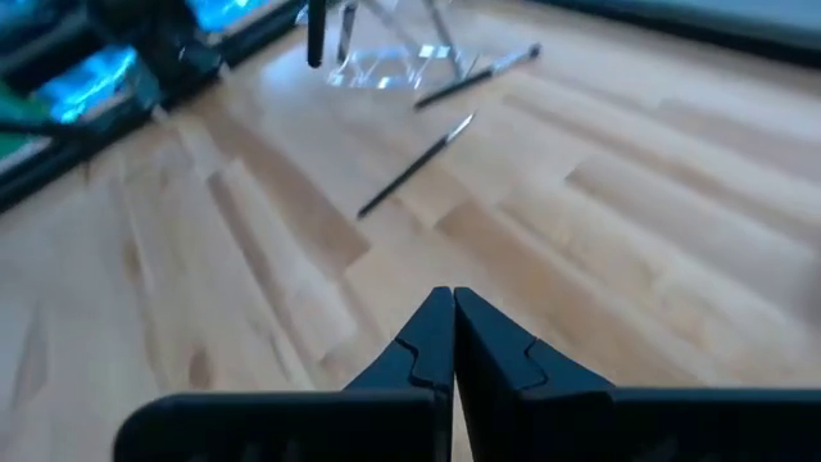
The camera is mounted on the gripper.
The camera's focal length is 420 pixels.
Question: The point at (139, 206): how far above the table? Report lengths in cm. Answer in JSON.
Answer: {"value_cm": 0.0}

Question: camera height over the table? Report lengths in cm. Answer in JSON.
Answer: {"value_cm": 23.9}

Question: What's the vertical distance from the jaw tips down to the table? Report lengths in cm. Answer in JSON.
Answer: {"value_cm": 14.2}

